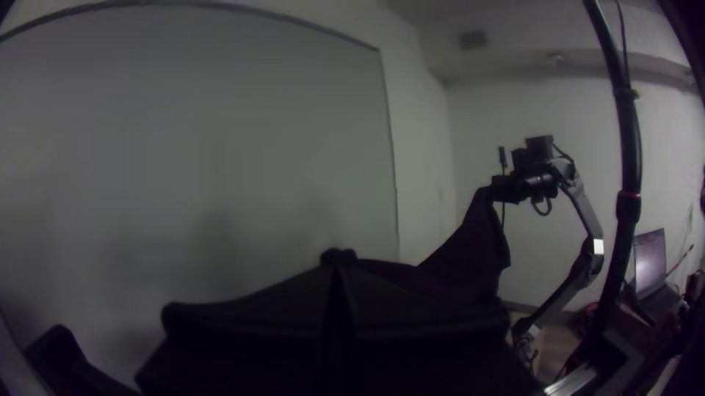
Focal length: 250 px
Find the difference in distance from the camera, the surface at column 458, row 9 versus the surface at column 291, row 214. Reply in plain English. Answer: Depth difference is 0.36 metres.
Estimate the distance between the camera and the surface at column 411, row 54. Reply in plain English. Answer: Somewhere near 1.55 metres.
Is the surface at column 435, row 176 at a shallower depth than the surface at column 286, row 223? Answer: No.
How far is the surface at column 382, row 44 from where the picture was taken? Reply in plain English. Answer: 1.33 metres from the camera.
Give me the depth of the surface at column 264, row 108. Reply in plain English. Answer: Approximately 0.84 metres.
